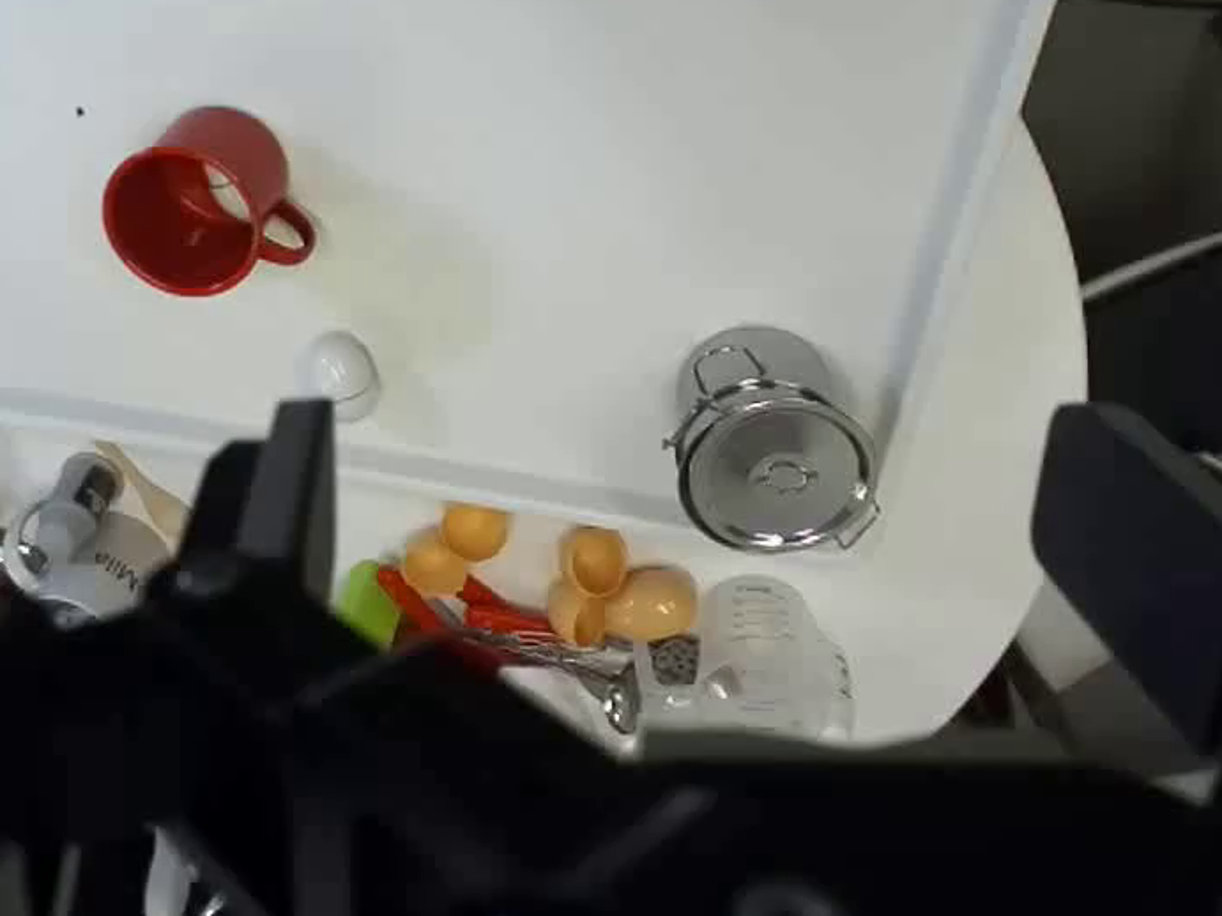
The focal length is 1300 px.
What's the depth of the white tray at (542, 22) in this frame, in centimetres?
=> 69.3 centimetres, roughly.
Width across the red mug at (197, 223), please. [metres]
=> Just about 0.107 metres.
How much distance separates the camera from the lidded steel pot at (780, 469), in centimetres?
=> 69.3 centimetres.
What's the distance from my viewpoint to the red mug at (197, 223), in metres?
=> About 0.767 metres from the camera.
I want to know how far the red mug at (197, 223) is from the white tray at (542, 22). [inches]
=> Close to 9.3 inches.
